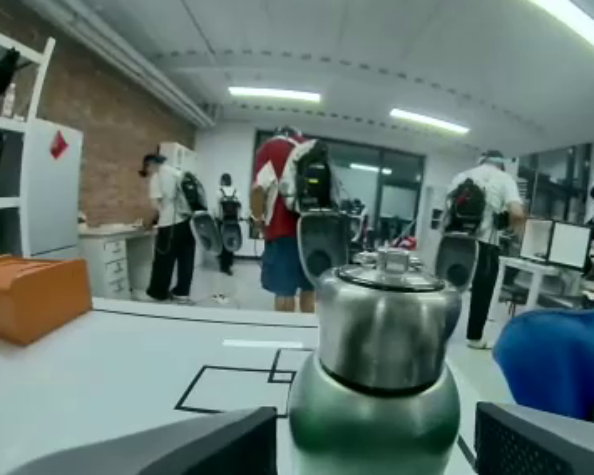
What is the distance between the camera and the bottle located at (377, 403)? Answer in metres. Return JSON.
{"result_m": 0.06}
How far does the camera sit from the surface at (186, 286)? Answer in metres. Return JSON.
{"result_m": 2.72}
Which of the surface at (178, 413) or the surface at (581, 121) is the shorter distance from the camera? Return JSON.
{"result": "surface at (178, 413)"}
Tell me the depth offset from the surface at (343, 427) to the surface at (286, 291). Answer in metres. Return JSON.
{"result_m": 1.56}
